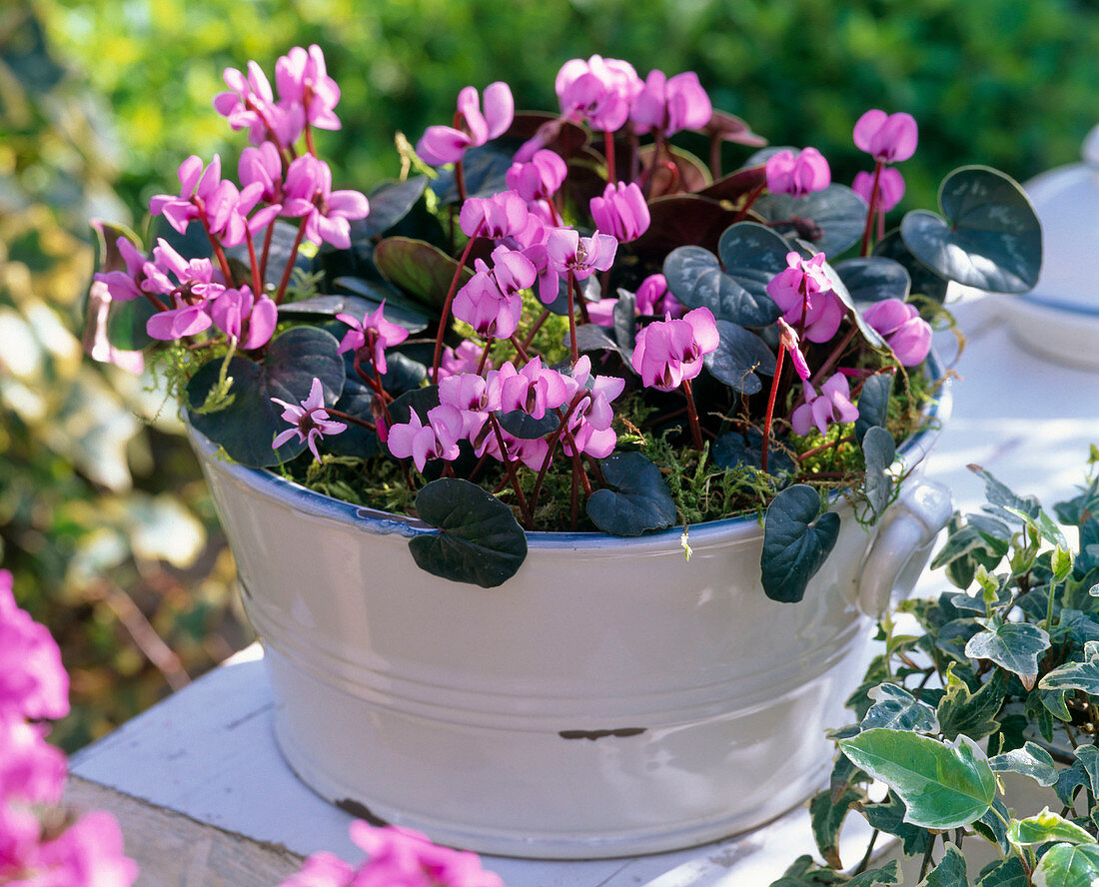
The photo places the dark green cyclamen leaf at pixel (x=260, y=392) at a depth of 61.5 cm.
The photo places the white enamel pot at a depth of 59.6 cm.
The photo places the ivy leaf at pixel (x=927, y=775) at a depth of 51.8 cm.
